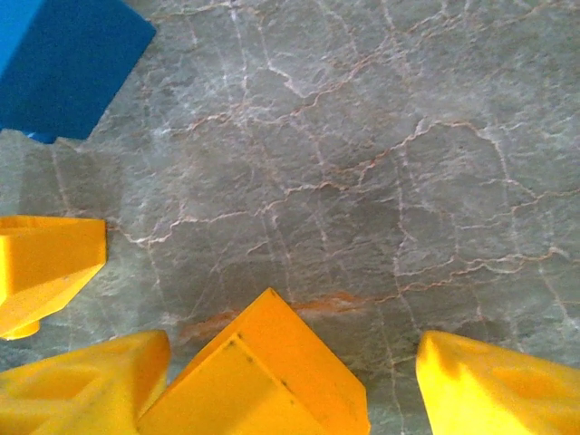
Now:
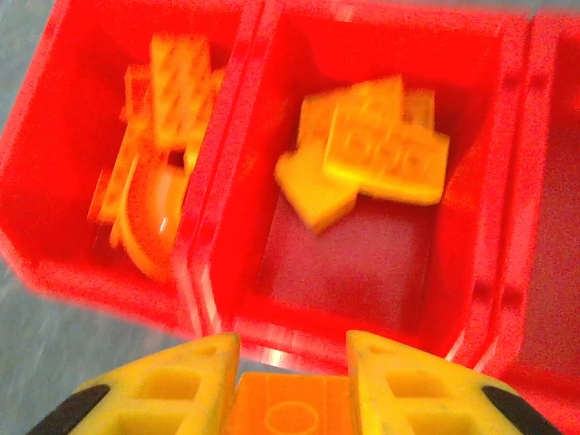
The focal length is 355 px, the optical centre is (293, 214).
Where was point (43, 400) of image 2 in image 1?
out of view
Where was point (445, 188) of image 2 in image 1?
out of view
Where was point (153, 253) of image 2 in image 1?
out of view
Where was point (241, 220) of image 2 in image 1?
out of view
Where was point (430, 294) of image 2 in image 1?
out of view
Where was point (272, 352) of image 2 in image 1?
out of view
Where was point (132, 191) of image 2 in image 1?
out of view
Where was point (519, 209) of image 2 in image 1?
out of view
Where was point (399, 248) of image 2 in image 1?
out of view
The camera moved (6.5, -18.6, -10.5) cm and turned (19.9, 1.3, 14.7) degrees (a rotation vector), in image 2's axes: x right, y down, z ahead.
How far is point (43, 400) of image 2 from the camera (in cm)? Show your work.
In image 1: out of view, so can't triangulate
Depth by eye ≈ 23.1 cm
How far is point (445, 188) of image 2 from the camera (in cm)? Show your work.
In image 1: out of view, so can't triangulate
Depth by eye ≈ 20.0 cm
